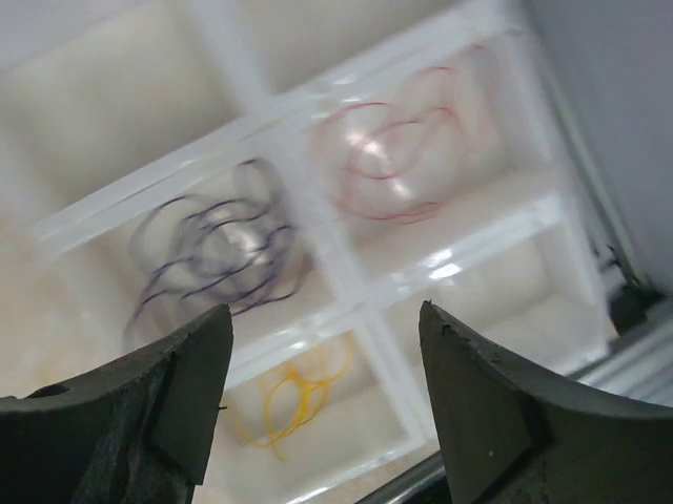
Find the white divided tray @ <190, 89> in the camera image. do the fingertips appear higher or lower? The fingertips are lower in the camera image.
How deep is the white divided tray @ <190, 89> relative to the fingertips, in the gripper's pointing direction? Something like 19.2cm.
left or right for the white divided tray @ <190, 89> Left for the white divided tray @ <190, 89>.
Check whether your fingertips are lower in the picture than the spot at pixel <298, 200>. Yes.
